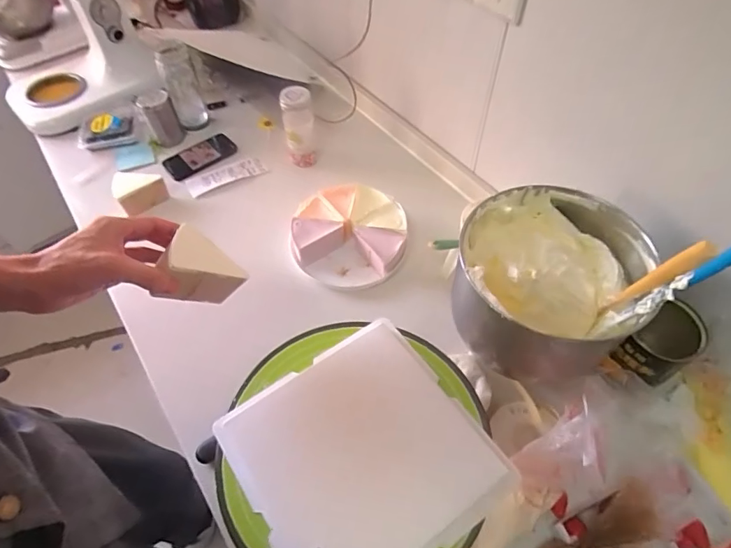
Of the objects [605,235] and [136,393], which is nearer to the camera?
[605,235]

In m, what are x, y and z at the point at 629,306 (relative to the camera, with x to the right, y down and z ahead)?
(0.302, 0.037, 0.519)

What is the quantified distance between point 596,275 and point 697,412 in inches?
9.45

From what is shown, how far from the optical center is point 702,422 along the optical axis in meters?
0.601

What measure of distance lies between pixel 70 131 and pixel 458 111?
0.850 m

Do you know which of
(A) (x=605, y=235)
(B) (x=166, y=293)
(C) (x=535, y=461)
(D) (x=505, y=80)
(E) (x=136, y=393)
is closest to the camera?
(B) (x=166, y=293)

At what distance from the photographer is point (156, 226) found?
48.5cm

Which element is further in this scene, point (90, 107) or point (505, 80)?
point (90, 107)

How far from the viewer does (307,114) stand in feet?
2.842

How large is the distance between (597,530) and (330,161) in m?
0.817

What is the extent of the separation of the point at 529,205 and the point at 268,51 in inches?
36.19

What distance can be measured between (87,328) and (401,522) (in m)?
1.504

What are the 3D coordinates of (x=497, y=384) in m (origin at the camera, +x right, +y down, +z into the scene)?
(0.187, 0.156, 0.643)

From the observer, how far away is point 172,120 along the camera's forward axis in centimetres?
97.5

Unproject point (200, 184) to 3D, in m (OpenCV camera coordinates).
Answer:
(-0.330, -0.179, 0.911)

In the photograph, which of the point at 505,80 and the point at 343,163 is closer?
the point at 505,80

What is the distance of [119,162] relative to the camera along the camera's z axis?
0.959m

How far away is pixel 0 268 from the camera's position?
379 millimetres

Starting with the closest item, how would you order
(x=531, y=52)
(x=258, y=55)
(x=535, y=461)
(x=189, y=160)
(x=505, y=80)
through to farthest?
(x=535, y=461), (x=531, y=52), (x=505, y=80), (x=189, y=160), (x=258, y=55)

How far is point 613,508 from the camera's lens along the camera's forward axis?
1.665ft

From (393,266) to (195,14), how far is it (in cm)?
97.9

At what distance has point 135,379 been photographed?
158.4 cm

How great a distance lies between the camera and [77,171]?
0.967 meters
